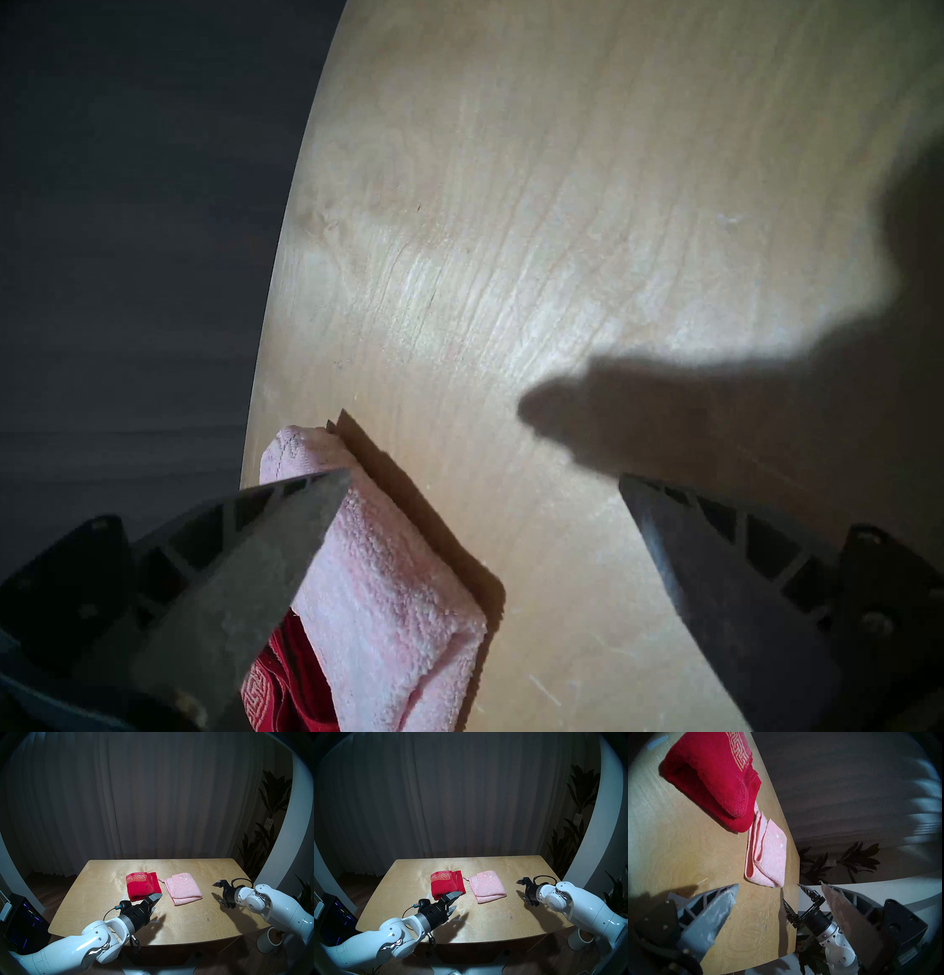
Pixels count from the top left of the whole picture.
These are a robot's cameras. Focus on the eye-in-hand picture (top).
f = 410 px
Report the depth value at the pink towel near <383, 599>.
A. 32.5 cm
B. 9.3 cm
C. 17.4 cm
C
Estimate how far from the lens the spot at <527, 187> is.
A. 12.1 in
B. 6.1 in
B
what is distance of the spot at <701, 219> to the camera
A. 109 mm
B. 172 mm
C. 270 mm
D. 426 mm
A
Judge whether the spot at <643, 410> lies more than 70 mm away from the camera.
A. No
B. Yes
B
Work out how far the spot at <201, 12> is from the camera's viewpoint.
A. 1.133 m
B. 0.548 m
B
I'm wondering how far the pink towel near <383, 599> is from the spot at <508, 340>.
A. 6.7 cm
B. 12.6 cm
B
